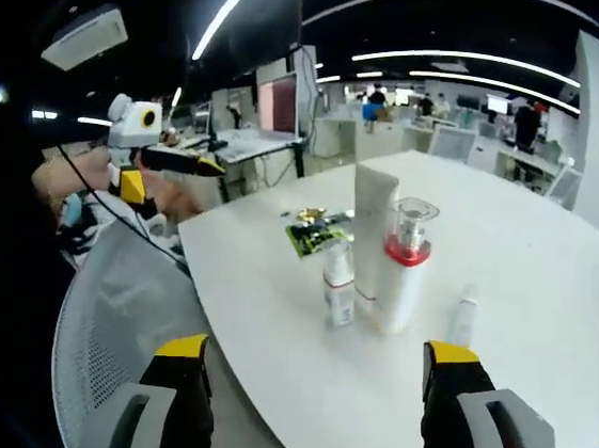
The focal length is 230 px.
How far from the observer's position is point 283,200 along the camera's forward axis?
62.6 centimetres

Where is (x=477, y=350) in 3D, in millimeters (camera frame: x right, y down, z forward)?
(221, 156, 182)

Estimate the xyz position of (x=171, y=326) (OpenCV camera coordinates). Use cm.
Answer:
(-17.4, 13.3, 24.3)

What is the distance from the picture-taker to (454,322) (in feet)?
0.75

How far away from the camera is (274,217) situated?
1.779ft

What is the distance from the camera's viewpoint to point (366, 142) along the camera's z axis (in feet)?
9.60

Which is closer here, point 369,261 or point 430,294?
point 369,261

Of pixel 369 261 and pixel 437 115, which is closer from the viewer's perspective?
pixel 369 261

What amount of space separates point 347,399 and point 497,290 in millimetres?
294

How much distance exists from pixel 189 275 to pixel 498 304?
1.781ft

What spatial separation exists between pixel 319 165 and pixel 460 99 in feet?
12.62

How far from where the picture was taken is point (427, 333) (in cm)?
22.7

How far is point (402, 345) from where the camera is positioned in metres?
0.22

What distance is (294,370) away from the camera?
8.49 inches

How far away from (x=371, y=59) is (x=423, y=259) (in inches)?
238.36

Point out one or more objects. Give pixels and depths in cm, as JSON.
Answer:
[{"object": "slim vial", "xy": [463, 314], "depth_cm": 20.8}]

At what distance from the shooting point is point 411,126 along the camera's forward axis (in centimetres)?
232.2

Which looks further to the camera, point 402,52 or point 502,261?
point 402,52
